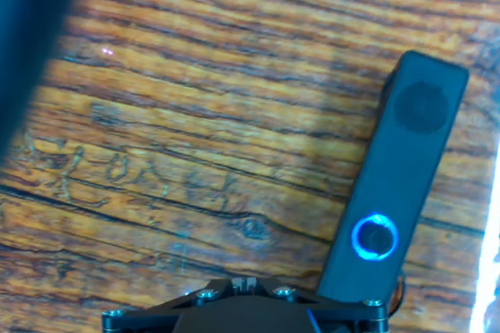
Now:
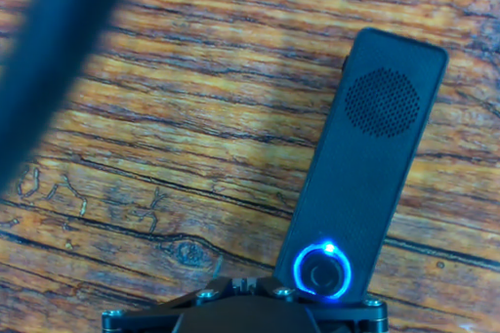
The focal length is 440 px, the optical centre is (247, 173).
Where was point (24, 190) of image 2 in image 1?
[113, 175]
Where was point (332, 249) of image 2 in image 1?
[383, 220]
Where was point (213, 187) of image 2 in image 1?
[274, 174]
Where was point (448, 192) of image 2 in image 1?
[455, 179]
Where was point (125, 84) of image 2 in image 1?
[203, 87]
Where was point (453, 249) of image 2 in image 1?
[459, 223]
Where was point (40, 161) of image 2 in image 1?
[129, 150]
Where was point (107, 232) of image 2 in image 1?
[185, 211]
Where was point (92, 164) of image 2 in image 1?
[173, 153]
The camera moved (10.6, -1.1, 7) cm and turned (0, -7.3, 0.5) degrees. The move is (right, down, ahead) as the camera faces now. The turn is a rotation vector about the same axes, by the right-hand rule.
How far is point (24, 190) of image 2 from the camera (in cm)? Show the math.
Same point in image 1: (113, 175)
Lens distortion: small
Without the rotation = (113, 175) rotated by (0, 7.3, -0.5) degrees = (172, 176)
Parallax in x = 172 − 24 = 148 px
Pixels from centre = 172 − 247 = -75 px
Depth = (focal length × move right − pixels from centre × move ahead) ÷ parallax = (440 × 10.6 − (-75) × 7) ÷ 148 = (4664 − (-525)) ÷ 148 = 5189 ÷ 148 = 35.1 cm
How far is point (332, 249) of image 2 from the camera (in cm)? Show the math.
Same point in image 1: (383, 220)
Lens distortion: small
Without the rotation = (383, 220) rotated by (0, 7.3, -0.5) degrees = (448, 221)
Parallax in x = 448 − 332 = 116 px
Pixels from centre = 448 − 247 = 201 px
Depth = (focal length × move right − pixels from centre × move ahead) ÷ parallax = (440 × 10.6 − 201 × 7) ÷ 116 = (4664 − 1407) ÷ 116 = 3257 ÷ 116 = 28.1 cm
